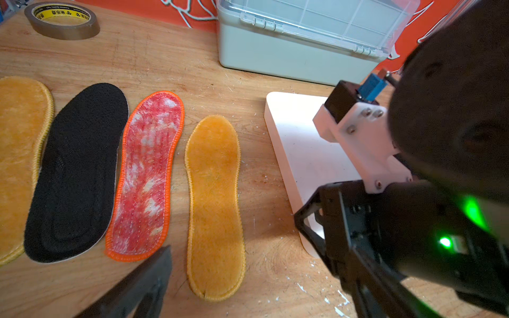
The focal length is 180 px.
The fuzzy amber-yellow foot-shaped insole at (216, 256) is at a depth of 7.6 inches.
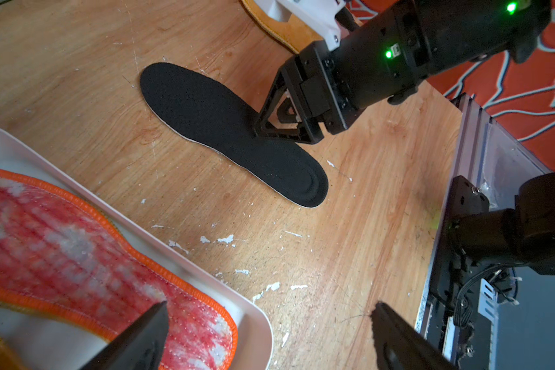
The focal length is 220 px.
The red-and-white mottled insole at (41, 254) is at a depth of 5.9 inches.
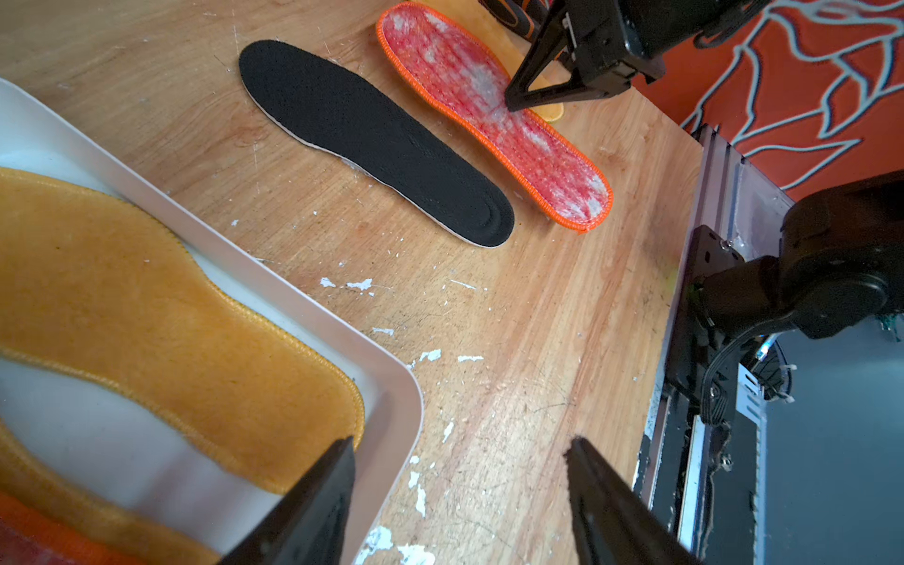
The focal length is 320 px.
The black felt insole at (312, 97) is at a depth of 9.5 inches.
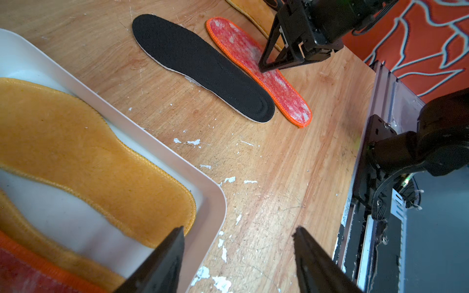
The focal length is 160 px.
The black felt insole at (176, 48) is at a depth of 9.5 inches.
